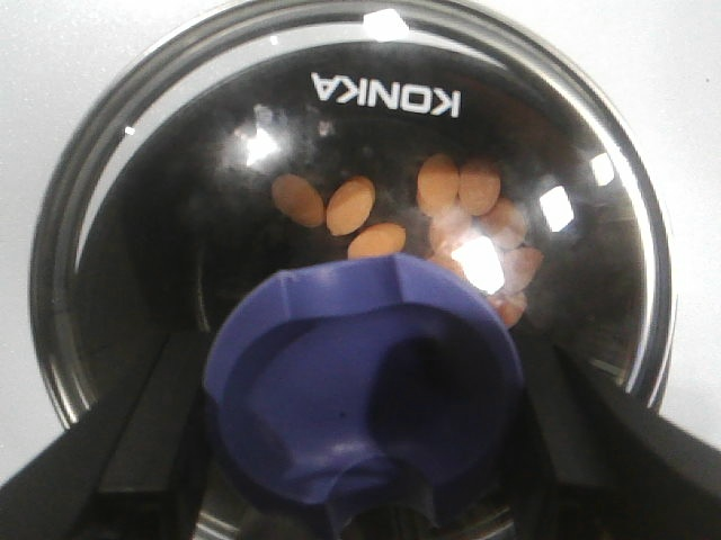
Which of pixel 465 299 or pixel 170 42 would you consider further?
pixel 170 42

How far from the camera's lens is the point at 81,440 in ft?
0.199

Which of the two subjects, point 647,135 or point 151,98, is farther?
point 647,135

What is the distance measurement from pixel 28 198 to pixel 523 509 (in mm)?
242

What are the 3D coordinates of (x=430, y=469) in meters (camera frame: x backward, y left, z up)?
(-0.077, -0.010, -0.031)

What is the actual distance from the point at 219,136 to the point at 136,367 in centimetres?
8.3

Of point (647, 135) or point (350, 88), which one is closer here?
point (350, 88)

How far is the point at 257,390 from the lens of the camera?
0.071 m

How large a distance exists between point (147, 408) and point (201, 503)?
1.5 cm

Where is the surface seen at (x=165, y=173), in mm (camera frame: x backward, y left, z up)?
(-139, 49, 18)

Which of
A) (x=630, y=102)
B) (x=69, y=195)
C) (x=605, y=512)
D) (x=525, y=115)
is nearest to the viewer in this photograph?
(x=605, y=512)

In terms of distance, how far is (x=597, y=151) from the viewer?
0.447ft

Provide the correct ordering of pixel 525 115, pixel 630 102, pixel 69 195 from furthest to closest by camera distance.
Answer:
pixel 630 102 → pixel 525 115 → pixel 69 195

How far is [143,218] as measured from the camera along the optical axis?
138mm

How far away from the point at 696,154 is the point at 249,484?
24.6 cm

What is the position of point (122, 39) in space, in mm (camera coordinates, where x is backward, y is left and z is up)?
(-230, 98, 85)

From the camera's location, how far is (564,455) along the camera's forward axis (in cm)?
6.1

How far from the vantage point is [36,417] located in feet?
0.844

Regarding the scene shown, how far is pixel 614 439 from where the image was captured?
0.202 feet

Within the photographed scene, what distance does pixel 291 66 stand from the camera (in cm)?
13.4

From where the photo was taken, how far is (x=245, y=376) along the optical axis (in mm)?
69

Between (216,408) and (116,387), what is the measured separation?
0.014m

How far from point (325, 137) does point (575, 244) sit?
7.4 cm
